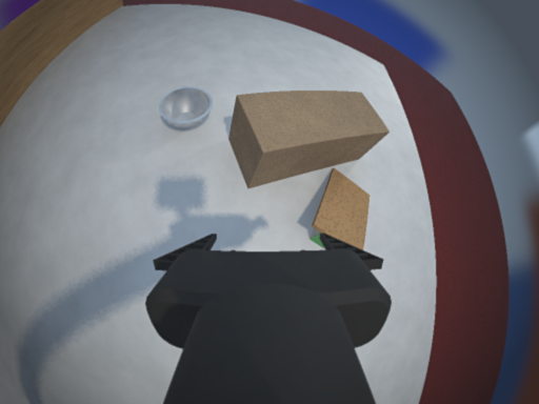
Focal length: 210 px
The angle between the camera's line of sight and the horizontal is 64 degrees.
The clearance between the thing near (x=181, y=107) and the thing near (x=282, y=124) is 1.6 inches.
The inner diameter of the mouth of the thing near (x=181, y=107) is 3.2 inches.
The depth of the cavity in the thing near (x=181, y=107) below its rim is 1.5 inches.
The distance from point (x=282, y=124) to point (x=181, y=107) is 8.0 inches.
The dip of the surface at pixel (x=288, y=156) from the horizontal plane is 90 degrees.
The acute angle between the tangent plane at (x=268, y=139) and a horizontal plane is 0 degrees.
